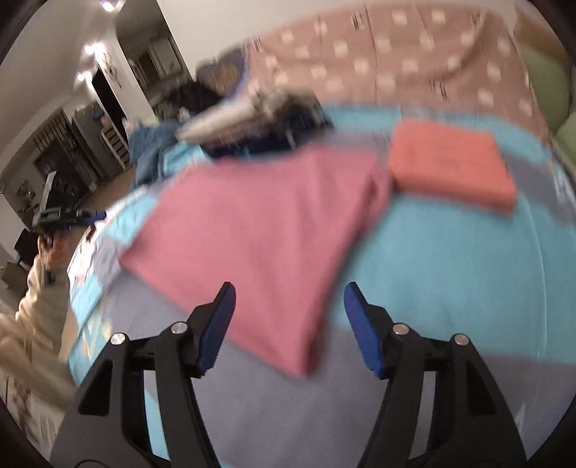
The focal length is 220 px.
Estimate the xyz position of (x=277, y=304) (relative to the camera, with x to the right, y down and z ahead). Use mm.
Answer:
(-10, 69, 192)

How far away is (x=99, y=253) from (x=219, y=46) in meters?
1.508

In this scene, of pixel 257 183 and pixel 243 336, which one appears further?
pixel 257 183

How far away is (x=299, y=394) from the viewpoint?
5.28 inches

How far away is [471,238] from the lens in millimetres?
170

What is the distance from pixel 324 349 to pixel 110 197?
13.131 ft

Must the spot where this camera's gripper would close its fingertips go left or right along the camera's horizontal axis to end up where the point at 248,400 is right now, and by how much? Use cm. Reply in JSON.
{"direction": "left", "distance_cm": 3.3}

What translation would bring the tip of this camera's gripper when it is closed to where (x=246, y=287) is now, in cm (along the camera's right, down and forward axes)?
(-4.3, 2.3, 8.6)

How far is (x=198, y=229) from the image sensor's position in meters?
0.304

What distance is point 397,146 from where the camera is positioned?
0.919 ft

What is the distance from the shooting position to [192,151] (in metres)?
0.859

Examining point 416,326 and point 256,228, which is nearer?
point 416,326

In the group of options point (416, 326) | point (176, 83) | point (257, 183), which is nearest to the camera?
point (416, 326)

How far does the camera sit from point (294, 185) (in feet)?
0.988

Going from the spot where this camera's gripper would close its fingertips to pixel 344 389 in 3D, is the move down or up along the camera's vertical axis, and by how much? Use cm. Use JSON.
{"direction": "down", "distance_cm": 8.3}

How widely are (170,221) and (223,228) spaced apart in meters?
0.136

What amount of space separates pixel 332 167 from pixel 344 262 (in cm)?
15.6

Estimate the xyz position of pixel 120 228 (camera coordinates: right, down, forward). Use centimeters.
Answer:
(-62.1, 0.1, 64.8)

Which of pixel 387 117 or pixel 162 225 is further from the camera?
pixel 387 117

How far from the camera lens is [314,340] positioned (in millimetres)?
163

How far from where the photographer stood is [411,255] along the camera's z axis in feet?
0.613

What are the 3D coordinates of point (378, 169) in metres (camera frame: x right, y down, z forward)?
(0.118, -0.076, 0.264)

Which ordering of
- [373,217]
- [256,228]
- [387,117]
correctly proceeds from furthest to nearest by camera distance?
[387,117]
[256,228]
[373,217]

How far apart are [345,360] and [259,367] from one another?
0.072 m

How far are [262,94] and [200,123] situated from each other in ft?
0.447

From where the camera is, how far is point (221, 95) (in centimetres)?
110.1

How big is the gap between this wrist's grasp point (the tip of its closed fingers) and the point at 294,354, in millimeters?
70
